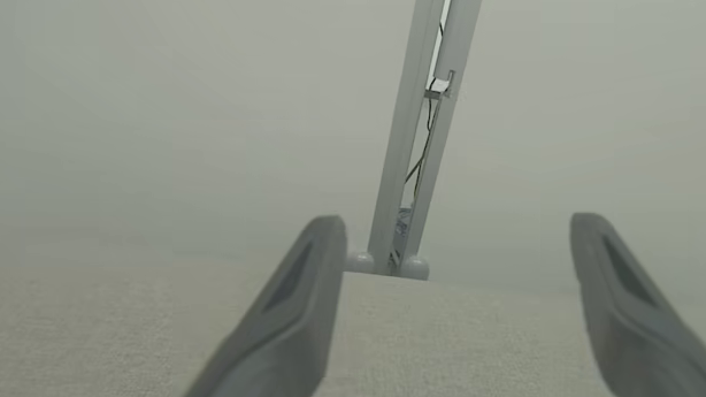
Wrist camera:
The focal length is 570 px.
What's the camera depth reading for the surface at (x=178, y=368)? About 337 millimeters.
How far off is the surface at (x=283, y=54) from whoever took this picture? Roughly 654 millimeters from the viewpoint.
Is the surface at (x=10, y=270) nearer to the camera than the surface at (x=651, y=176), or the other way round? Should be the surface at (x=10, y=270).
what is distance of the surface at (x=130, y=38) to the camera I'd estimate 650 millimeters.
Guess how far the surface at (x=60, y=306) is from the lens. 383 millimeters, roughly.
